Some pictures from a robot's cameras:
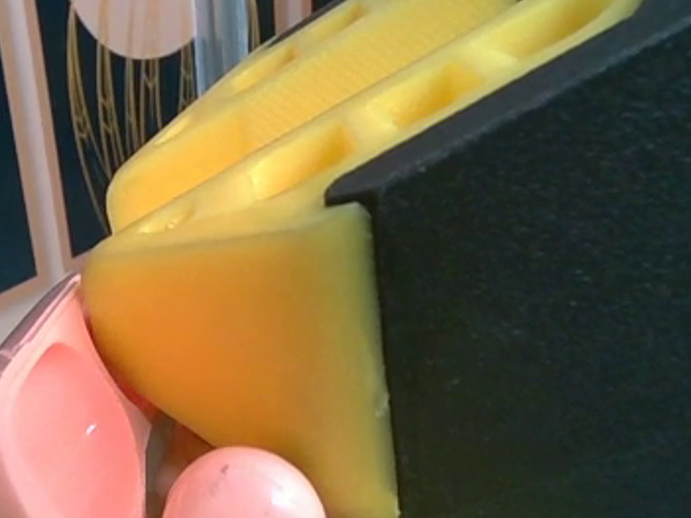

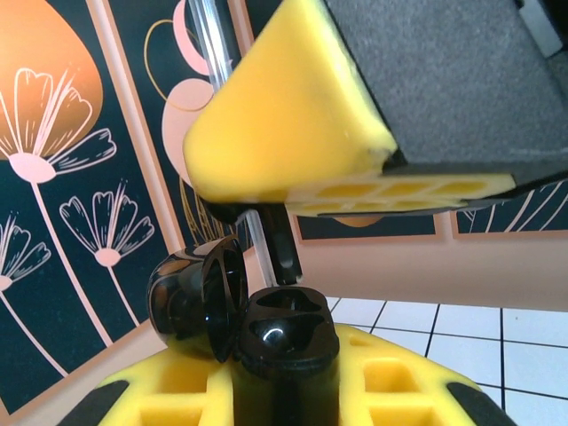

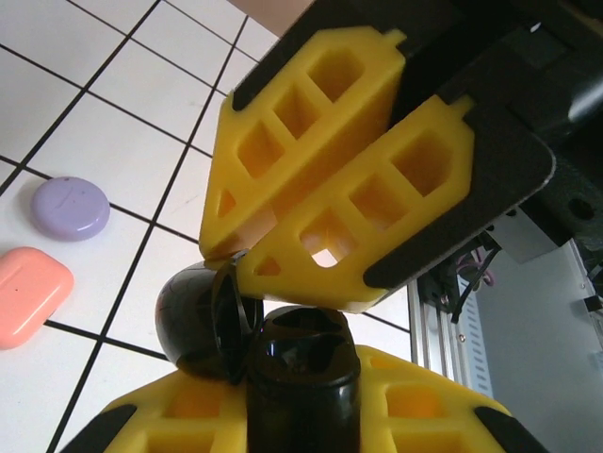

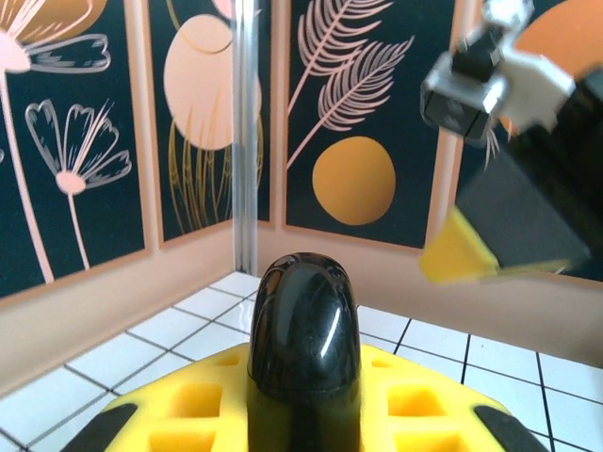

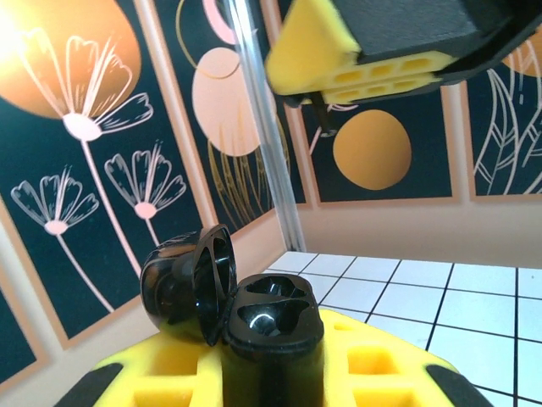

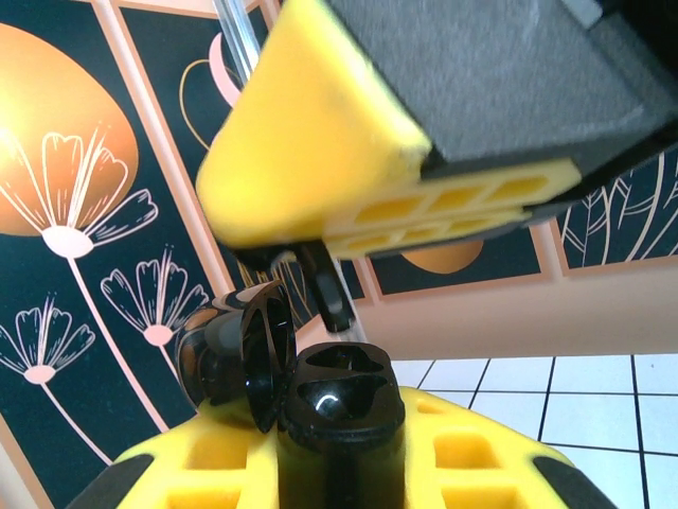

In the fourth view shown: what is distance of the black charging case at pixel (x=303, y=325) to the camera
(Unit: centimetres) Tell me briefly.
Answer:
Maybe 6.2cm.
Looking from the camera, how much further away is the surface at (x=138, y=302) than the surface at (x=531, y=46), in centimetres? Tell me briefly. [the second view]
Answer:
55.6cm farther.
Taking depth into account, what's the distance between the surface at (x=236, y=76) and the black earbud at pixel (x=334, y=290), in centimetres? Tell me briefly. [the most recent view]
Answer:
Estimated: 83.9cm.
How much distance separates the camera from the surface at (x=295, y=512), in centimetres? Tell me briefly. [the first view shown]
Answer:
Roughly 6.6cm.
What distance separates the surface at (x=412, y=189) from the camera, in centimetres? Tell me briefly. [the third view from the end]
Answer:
70.3cm, roughly.
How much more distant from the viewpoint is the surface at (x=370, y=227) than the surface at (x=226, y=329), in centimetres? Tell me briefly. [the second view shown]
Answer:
Just about 69.5cm.
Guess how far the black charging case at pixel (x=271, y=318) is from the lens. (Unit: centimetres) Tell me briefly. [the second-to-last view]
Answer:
Roughly 7.6cm.
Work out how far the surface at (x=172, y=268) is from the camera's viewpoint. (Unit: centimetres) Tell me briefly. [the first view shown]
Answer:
Looks like 7.0cm.
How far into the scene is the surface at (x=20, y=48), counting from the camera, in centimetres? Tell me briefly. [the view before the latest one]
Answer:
46.3cm or so.
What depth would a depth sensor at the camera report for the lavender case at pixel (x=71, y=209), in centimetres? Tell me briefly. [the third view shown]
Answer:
Approximately 25.9cm.
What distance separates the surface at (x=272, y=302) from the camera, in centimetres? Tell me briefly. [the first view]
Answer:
Looks like 6.5cm.
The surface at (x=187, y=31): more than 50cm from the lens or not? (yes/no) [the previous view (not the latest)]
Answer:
Yes.
